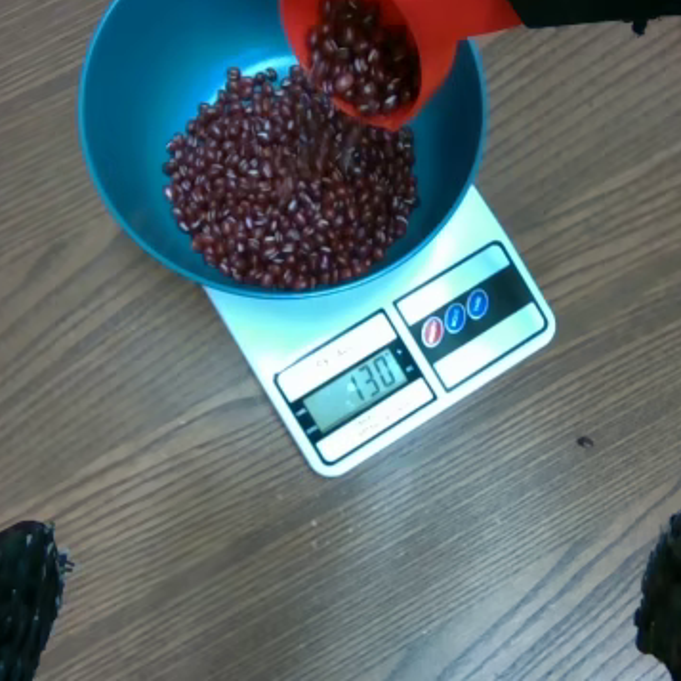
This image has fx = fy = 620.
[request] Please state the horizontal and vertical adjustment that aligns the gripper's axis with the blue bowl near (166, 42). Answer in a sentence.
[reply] To center the blue bowl near (166, 42) on the tool axis, the gripper moves 9.2 centimetres to the left and 7.0 centimetres up.
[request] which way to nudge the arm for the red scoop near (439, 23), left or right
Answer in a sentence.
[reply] The red scoop near (439, 23) lies to the gripper's right.
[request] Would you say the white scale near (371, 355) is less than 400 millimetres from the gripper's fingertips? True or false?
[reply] true
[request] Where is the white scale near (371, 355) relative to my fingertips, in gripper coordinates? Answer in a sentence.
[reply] The TCP reaches the white scale near (371, 355) after a tool-frame translation of 0.4 centimetres to the right, 7.7 centimetres down and 21.5 centimetres forward.
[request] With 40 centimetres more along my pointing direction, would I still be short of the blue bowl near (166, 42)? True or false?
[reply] false
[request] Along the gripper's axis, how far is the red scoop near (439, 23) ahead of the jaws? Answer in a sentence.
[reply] The remaining forward travel before the fingers are even with the red scoop near (439, 23) is 13.6 centimetres.
